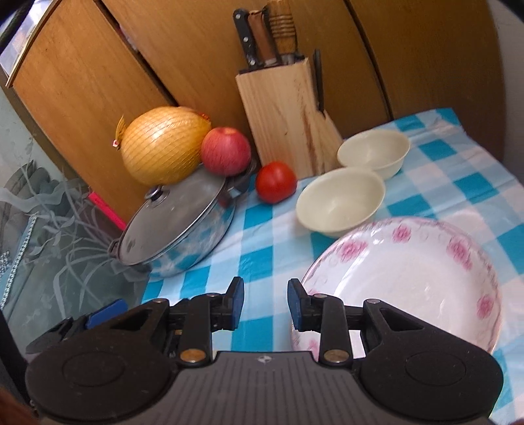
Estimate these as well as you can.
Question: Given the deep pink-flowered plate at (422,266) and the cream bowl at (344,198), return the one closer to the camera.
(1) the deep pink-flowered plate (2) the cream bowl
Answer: 1

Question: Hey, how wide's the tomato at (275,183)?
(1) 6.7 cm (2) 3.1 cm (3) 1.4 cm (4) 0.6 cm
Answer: 1

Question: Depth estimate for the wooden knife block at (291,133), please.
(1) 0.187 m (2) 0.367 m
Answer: 2

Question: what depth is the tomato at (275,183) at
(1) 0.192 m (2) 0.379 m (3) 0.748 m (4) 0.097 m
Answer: 2

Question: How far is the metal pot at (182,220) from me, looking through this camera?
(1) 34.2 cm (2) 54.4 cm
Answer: 1

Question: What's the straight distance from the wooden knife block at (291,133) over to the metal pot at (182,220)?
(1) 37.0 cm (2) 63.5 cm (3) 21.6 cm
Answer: 3

